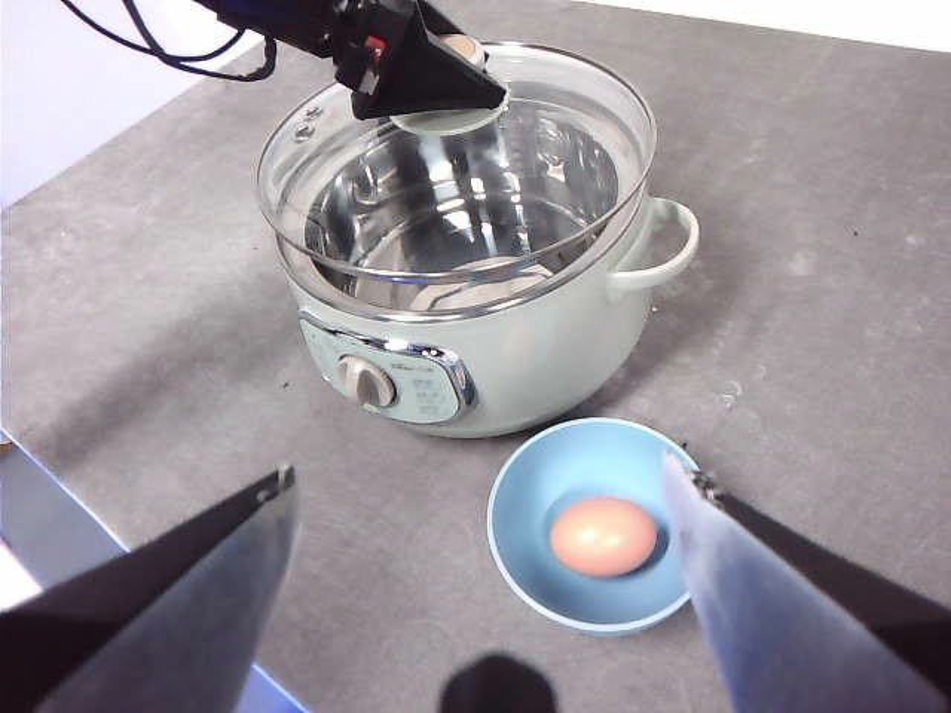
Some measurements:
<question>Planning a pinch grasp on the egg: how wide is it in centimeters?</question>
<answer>6.0 cm</answer>
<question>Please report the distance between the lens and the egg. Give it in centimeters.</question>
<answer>36.6 cm</answer>
